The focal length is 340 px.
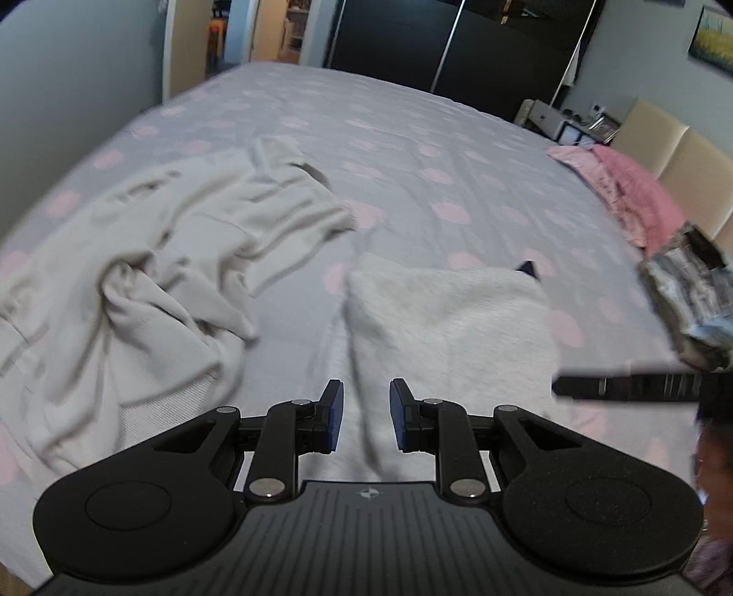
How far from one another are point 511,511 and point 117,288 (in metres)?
0.287

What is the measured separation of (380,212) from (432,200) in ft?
0.450

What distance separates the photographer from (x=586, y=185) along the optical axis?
3.583 feet

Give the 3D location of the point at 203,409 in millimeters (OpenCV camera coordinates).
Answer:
(-132, 80, 242)

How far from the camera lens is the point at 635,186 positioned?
3.002 ft

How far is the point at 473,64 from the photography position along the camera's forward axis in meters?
1.849

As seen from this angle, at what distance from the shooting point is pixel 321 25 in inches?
64.99

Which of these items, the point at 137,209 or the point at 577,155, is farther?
the point at 577,155

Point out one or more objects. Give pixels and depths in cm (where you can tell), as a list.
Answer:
- crumpled cream garment [151, 271]: 24.7 cm
- sweatshirt [449, 317]
- bed [412, 151]: 74.6 cm

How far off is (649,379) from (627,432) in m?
0.356

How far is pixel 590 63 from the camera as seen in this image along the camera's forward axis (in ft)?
5.260

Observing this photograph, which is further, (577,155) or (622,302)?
(577,155)

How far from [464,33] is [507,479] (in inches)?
100.48

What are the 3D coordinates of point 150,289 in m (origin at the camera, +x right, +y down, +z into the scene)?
(-0.178, -0.015, 0.238)

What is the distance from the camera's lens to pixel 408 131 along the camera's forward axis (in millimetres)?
840

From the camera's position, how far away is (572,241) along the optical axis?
0.681m

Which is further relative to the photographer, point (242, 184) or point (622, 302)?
point (622, 302)

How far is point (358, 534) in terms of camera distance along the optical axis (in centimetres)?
4.9
